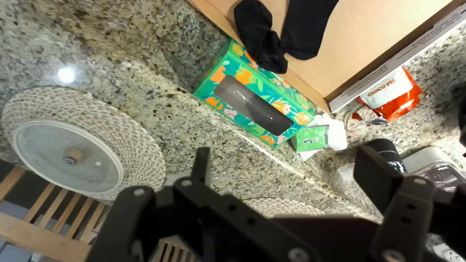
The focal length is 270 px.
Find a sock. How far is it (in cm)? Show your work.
Pixel: (308, 15)
Edges: (285, 22), (324, 30)
Size in the image = √((324 - 285)² + (30 - 22)²) = 40 px
Real size ≈ 7.5 cm
Depth = focal length · real size / size in the image = 270 · 7.5 / 40 = 50.6 cm
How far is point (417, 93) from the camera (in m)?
0.529
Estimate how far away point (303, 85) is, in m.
0.575
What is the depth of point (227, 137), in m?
0.570
